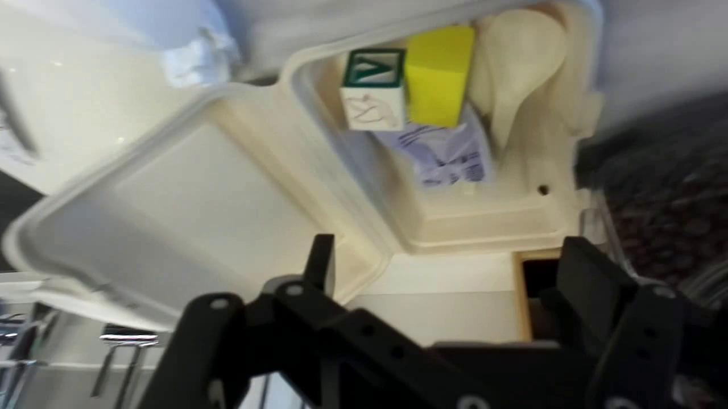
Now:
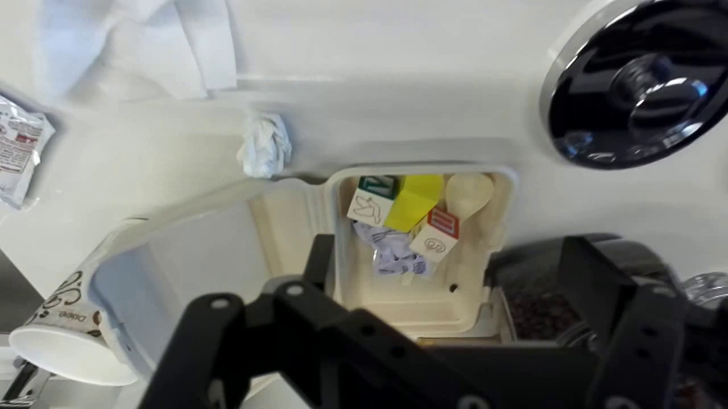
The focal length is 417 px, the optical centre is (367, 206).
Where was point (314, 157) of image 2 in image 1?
[276, 45]
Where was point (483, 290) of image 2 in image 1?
[580, 193]
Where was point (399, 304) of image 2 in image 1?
[471, 216]
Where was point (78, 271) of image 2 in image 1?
hidden
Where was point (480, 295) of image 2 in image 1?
[578, 200]
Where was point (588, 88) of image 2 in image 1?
out of view
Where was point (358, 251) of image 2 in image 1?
[391, 160]
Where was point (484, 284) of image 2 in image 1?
[580, 185]
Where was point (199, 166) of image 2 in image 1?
[156, 85]
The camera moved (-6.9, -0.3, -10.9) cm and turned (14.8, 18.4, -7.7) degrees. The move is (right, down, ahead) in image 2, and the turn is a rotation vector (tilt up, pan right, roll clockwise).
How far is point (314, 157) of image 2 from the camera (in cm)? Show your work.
In image 1: (276, 45)
Lens distortion: small
Corrected for the turn = (276, 45) rotated by (-14.8, -18.4, 7.7) degrees = (150, 128)
Disparity in x = 150 - 314 = -164 px
Pixels from centre = 150 - 367 = -217 px
Depth = (focal length · move right - pixels from centre · move ahead) / disparity = (417 · (-6.9) - (-217) · (-10.9)) / (-164) = (-2877.3 - 2365.3) / (-164) = -5242.6 / (-164) = 32.0 cm
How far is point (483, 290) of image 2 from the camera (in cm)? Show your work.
In image 1: (580, 193)
Lens distortion: small
Corrected for the turn = (580, 193) rotated by (-14.8, -18.4, 7.7) degrees = (427, 317)
Disparity in x = 427 - 483 = -56 px
Pixels from centre = 427 - 367 = 60 px
Depth = (focal length · move right - pixels from centre · move ahead) / disparity = (417 · (-6.9) - 60 · (-10.9)) / (-56) = (-2877.3 - (-654)) / (-56) = -2223.3 / (-56) = 39.7 cm
